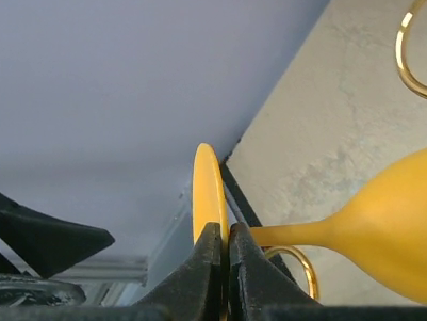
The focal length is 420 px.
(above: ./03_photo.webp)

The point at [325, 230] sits 168 millimeters from the camera.
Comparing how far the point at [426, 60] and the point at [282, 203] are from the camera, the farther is the point at [282, 203].
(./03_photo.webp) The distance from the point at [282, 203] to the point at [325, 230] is 448 millimeters.
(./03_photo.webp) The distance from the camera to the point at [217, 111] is 704 millimeters.
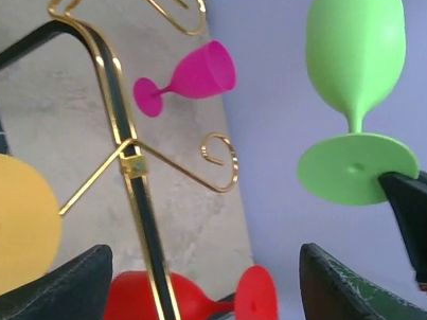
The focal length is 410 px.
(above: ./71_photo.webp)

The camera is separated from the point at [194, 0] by 987 millimeters.
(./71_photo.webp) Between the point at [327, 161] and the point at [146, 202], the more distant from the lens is the point at [146, 202].
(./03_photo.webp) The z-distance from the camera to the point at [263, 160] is 662 millimeters.
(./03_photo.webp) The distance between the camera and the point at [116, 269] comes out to 862 millimeters.
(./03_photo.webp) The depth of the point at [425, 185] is 160 millimeters.
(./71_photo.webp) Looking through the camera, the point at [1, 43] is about 555 millimeters away.
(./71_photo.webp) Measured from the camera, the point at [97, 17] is 709 millimeters away.
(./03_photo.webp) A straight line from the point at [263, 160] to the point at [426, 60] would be 277 millimeters long.
